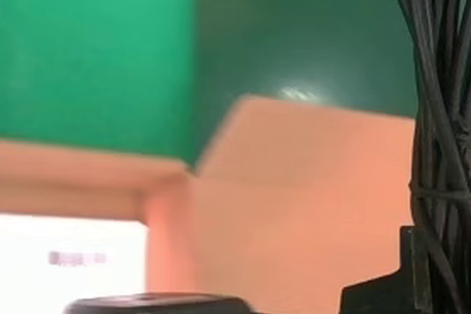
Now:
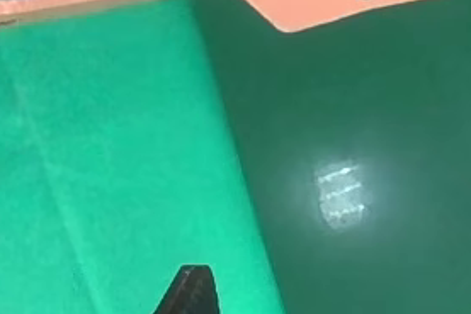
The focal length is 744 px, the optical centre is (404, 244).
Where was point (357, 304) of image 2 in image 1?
out of view
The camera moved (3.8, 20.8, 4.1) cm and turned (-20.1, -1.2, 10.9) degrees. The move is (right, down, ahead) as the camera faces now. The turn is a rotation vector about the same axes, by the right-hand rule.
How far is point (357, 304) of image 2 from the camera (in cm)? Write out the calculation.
Same point in image 1: out of view, so can't triangulate
Estimated depth ≈ 50.5 cm
